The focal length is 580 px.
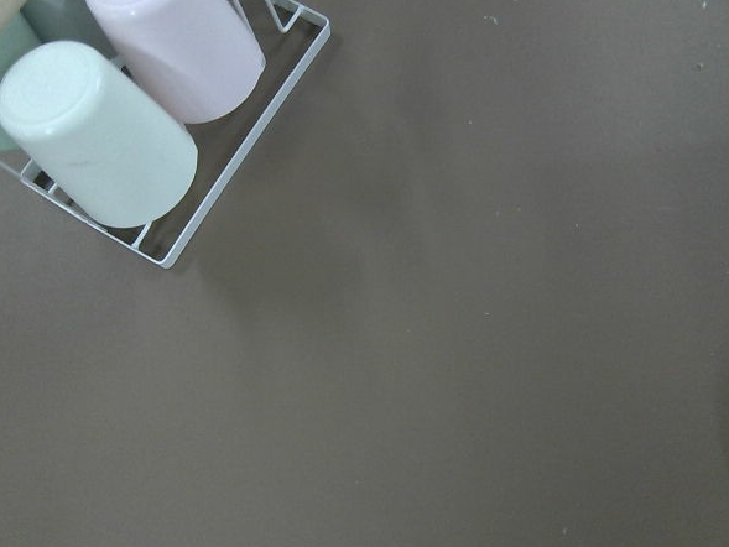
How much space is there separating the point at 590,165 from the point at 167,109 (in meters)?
0.292

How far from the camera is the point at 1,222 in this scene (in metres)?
0.425

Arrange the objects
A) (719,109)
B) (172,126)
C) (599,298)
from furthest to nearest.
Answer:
(719,109) > (599,298) > (172,126)

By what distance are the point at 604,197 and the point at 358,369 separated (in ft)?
0.704

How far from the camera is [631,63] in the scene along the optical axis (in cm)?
43.8

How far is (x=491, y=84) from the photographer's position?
438 millimetres

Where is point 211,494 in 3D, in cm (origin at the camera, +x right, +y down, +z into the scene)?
(-10.0, 14.4, 37.5)

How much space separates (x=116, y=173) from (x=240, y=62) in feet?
0.322

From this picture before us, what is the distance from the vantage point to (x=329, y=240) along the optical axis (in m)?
0.413

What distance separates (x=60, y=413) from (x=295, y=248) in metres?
0.195

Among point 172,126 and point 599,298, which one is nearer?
point 172,126

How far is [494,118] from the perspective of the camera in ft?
1.414

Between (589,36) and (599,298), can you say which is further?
(589,36)

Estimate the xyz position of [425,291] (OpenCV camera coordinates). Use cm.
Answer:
(4.2, 1.3, 40.2)

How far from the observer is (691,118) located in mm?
426

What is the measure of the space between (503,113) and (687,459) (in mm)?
269

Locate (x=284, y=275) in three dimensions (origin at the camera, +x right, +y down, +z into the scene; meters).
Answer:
(-0.057, 0.001, 0.408)

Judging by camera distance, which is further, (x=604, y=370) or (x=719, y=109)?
(x=719, y=109)

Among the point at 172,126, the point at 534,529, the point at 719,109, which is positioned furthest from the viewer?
the point at 719,109

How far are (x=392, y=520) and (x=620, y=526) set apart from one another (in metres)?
0.143

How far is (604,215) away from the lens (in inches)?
16.16

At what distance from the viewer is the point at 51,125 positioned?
0.869ft

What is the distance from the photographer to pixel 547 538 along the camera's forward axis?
0.361 metres
